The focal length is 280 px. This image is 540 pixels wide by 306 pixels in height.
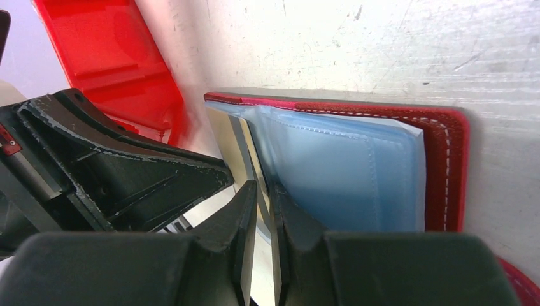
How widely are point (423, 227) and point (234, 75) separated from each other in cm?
12.2

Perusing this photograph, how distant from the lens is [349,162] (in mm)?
97

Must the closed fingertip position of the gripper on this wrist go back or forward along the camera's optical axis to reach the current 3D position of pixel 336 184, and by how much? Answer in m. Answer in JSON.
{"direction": "back", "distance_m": 0.043}

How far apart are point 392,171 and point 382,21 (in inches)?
1.72

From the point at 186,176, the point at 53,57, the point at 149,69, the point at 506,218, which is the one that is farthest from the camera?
the point at 53,57

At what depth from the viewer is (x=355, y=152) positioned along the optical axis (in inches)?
3.68

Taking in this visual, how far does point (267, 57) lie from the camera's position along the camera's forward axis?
128 mm

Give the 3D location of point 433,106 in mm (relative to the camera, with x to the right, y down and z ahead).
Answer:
(45, -12, 75)

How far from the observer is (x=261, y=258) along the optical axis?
0.778 ft

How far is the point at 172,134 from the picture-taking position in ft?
0.874

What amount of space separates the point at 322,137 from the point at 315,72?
0.025 meters

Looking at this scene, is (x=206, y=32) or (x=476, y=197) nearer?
(x=476, y=197)

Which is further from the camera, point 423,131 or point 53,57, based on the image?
point 53,57

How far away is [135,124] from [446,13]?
0.725 ft

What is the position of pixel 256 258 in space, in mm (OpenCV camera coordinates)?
(-10, 95, 248)

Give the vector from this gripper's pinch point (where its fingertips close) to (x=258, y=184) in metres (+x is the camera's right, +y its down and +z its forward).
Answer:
(-0.002, -0.001, 0.003)

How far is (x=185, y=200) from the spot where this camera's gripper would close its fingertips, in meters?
0.068

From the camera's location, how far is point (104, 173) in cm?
16.9

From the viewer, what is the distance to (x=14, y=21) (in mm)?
537

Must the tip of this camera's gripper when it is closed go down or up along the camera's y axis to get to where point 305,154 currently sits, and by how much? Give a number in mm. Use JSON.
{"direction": "up", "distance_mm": 17}

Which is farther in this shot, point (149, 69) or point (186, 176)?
point (149, 69)

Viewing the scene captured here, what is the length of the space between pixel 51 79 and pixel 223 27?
2.035ft

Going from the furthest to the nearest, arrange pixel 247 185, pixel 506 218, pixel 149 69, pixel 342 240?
pixel 149 69 → pixel 247 185 → pixel 506 218 → pixel 342 240

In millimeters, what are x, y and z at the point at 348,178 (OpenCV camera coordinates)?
(29, 10, 100)

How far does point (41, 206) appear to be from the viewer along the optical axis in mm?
145

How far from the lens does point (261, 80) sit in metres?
0.139

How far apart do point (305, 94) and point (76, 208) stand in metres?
0.149
